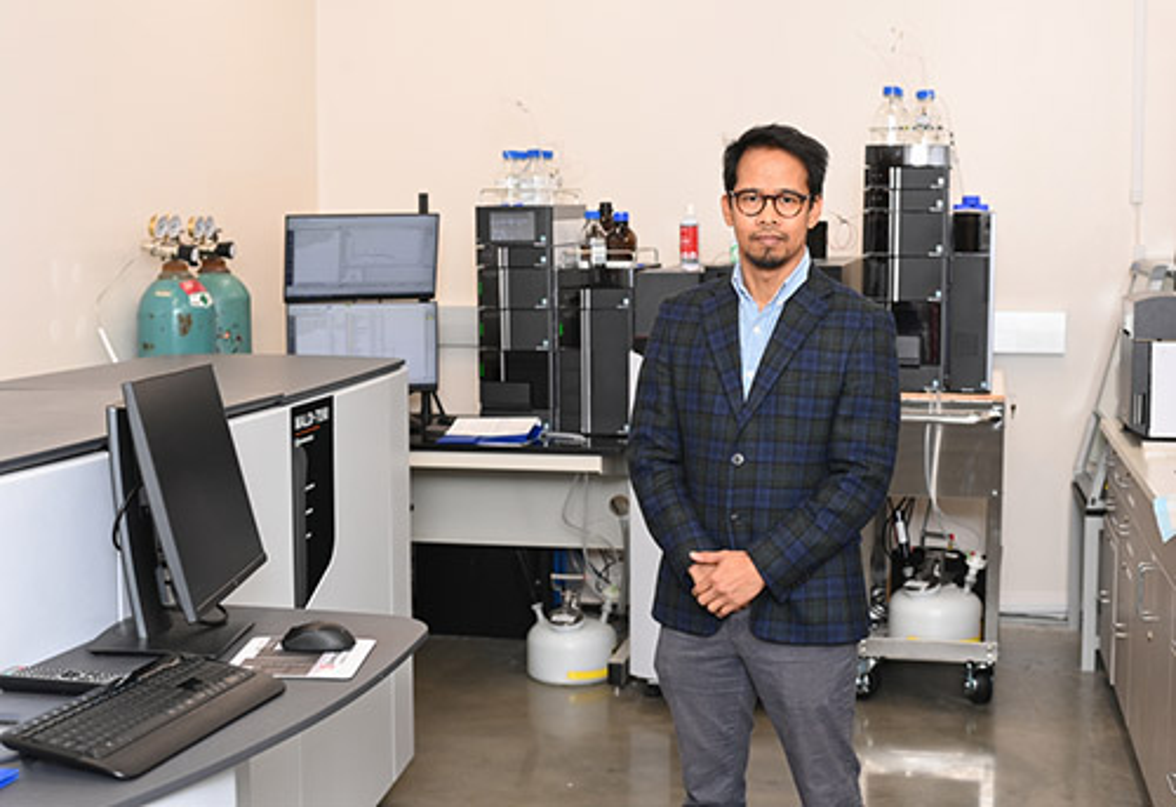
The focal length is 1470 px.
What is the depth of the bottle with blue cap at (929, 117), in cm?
477.5
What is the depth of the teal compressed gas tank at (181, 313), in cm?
409.0
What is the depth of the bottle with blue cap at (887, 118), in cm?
491.0
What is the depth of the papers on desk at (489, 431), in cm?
457.0
